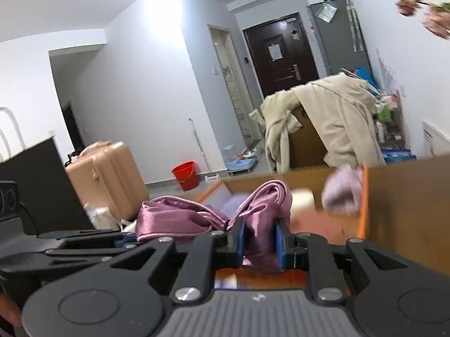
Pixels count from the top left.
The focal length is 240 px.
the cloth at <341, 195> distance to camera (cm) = 38.7
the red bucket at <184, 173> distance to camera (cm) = 300.1
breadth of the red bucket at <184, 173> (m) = 0.267
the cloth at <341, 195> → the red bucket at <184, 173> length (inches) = 111.9
